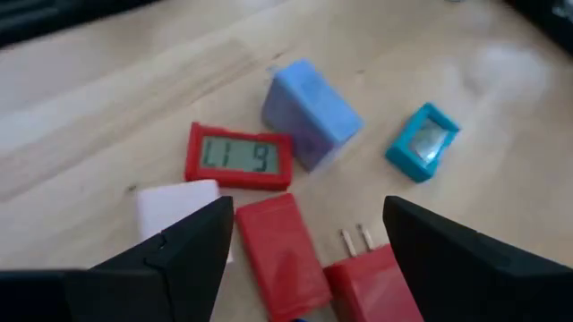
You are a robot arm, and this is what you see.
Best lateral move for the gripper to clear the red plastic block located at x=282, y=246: right.
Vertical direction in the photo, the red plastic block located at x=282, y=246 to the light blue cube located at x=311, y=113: up.
